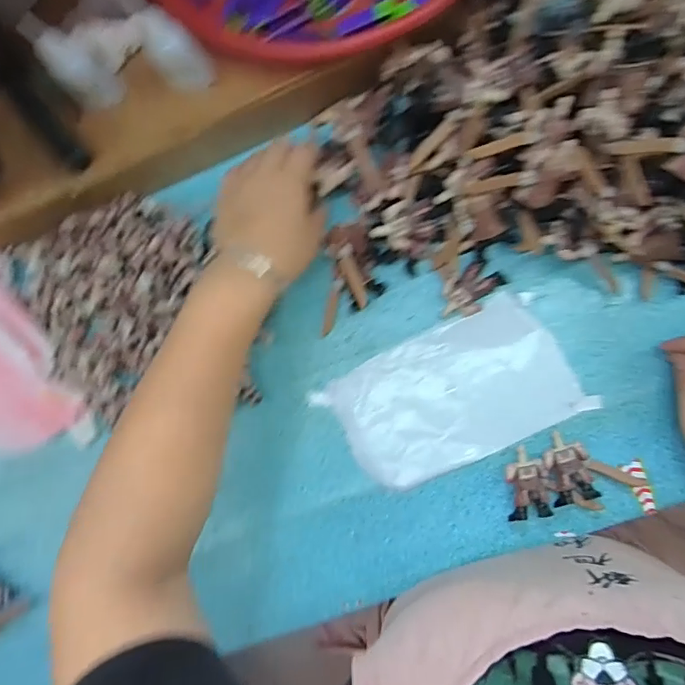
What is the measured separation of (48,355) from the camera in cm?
47.5

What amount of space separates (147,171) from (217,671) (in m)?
0.390

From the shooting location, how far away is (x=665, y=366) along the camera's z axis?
38.7 cm

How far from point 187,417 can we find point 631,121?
377 mm

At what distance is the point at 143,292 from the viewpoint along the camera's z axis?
0.436 metres

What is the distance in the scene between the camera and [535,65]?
0.365 meters

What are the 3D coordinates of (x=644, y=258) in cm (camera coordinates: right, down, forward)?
(23.3, -6.3, 36.7)

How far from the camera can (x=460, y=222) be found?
39.8cm

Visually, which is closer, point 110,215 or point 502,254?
point 502,254

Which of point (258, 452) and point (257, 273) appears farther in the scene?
point (258, 452)

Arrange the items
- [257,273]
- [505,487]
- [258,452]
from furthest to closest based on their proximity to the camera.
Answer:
[258,452], [505,487], [257,273]

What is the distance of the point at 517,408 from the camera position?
41.1 centimetres

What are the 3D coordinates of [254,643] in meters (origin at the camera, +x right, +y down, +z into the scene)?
(-0.077, 0.269, 0.435)

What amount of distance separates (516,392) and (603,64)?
0.247 metres

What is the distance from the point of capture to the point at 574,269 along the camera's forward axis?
0.408 metres

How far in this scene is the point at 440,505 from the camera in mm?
419

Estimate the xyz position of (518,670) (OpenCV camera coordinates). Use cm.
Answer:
(8.9, 16.6, 23.3)

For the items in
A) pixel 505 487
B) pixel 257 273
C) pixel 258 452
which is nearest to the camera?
pixel 257 273

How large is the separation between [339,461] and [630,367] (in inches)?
10.31

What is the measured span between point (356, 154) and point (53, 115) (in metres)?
0.250

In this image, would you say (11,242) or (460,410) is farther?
(11,242)

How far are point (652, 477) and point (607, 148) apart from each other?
262 millimetres

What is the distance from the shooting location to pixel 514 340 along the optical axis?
41.6 centimetres
